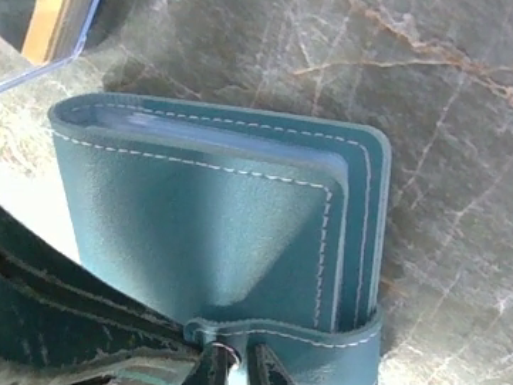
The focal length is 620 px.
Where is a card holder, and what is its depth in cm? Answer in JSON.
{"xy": [226, 199], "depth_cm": 13.6}
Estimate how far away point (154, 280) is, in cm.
15.6
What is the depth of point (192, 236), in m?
0.144
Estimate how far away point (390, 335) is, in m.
0.149
